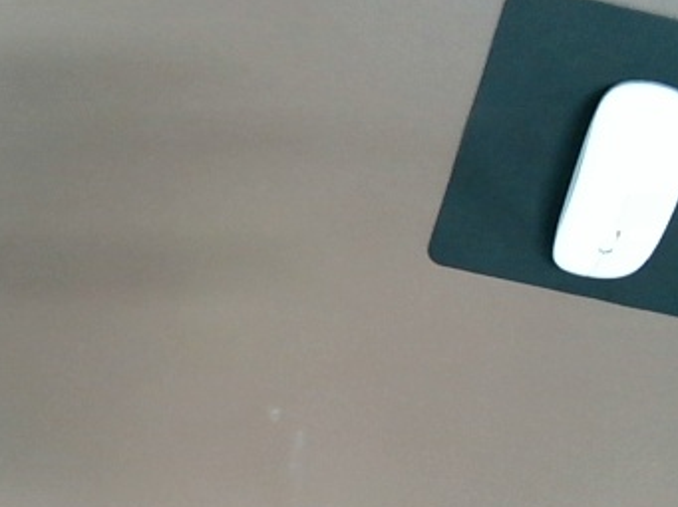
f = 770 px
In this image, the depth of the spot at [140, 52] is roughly 42 cm.
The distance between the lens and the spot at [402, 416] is 52 cm.
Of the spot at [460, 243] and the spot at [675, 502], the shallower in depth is the spot at [460, 243].
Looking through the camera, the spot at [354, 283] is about 48 cm away.
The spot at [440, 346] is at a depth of 50 cm.
